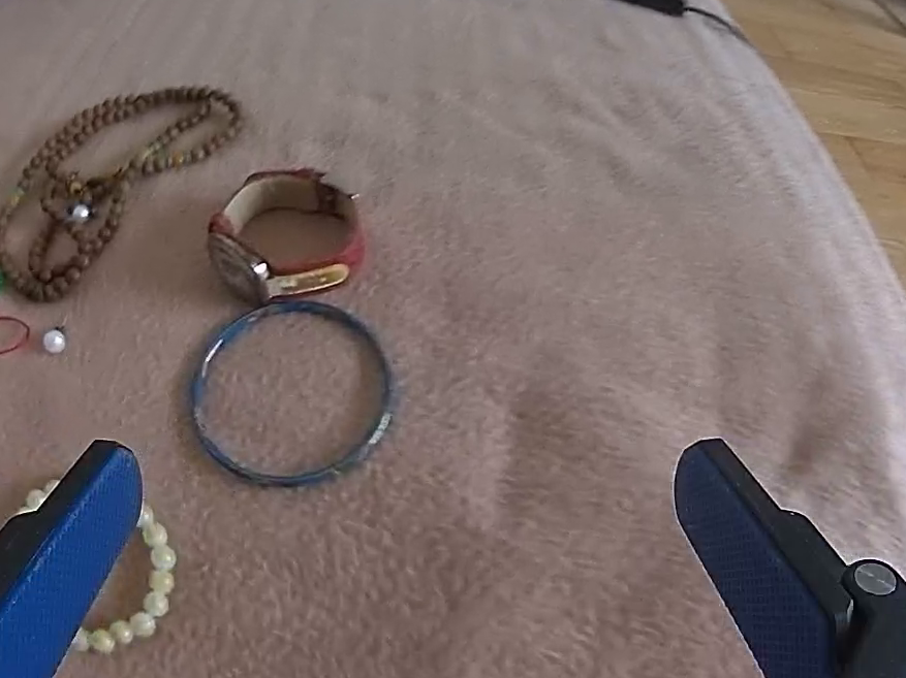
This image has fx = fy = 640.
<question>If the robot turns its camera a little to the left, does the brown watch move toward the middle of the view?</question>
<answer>yes</answer>
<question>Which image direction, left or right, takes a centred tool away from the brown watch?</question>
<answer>right</answer>
